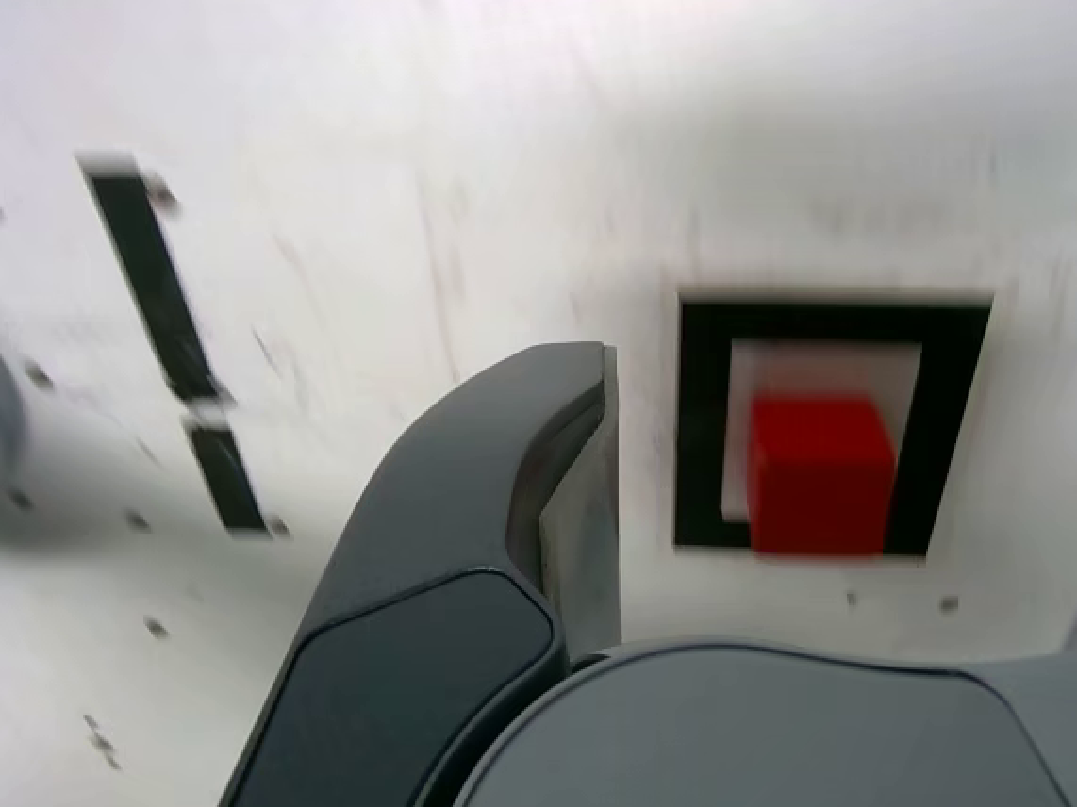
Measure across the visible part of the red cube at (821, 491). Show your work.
True size ≈ 5.1 cm
Edge pixels: (821, 398), (821, 555)
Size in pixels = 555 − 398 = 157 px
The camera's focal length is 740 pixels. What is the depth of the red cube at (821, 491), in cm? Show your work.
Depth = focal length × true size / size in pixels = 740 × 5.1 / 157 = 24.0 cm
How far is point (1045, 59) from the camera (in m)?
0.187
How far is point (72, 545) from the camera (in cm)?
32.4
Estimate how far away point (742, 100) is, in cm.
20.0
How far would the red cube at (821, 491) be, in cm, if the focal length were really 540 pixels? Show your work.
Depth = focal length × true size / size in pixels = 540 × 5.1 / 157 = 17.5 cm
